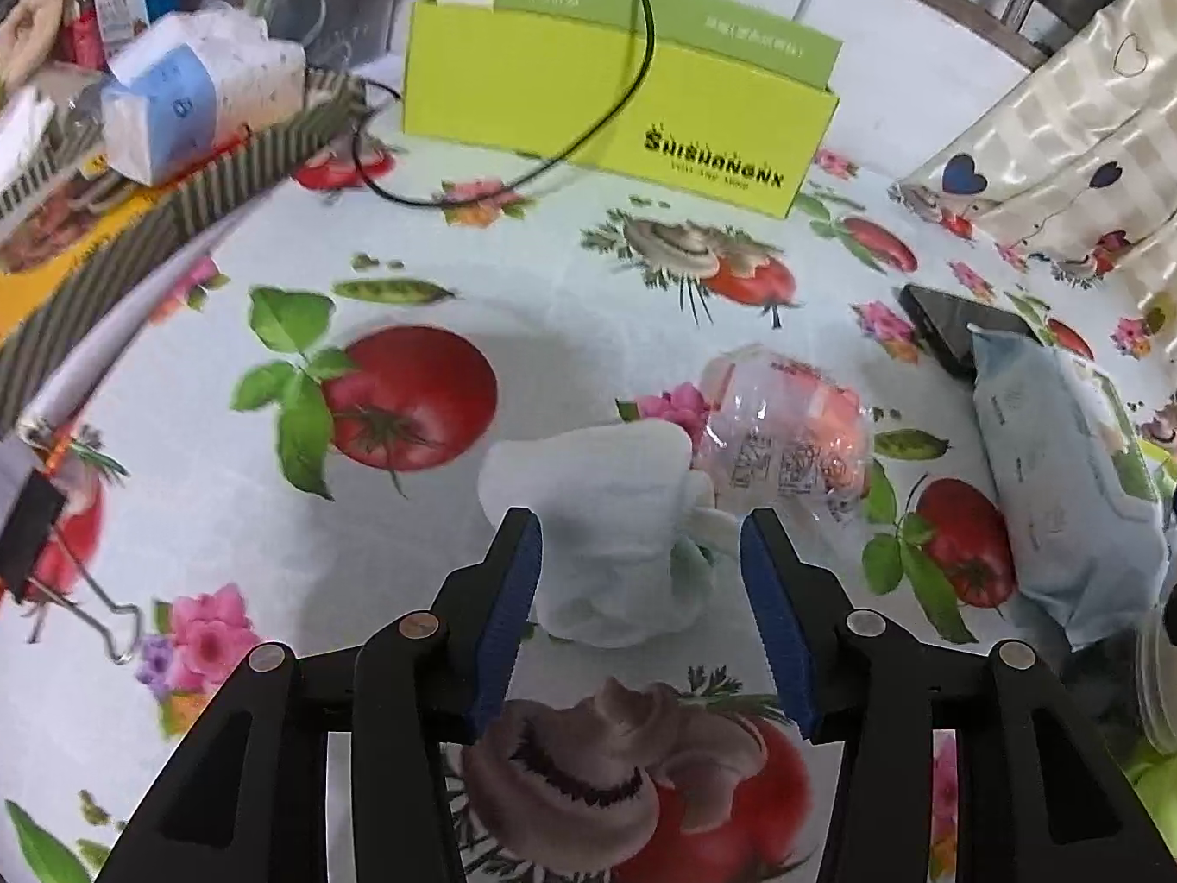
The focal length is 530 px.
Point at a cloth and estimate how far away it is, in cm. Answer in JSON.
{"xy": [613, 542], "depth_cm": 12.3}
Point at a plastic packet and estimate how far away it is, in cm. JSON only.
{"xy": [783, 434], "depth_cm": 18.1}
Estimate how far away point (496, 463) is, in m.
0.143
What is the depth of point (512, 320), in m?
0.215
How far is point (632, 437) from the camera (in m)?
0.136
